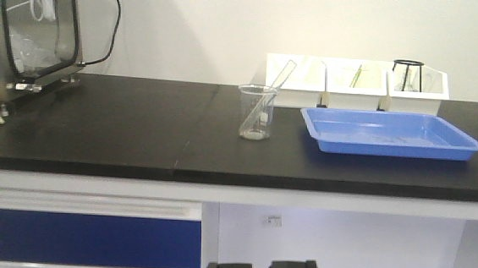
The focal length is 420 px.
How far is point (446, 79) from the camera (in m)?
1.090
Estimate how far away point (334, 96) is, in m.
1.092
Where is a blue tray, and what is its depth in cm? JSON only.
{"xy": [343, 131], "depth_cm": 93.4}
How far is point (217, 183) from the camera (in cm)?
68.9
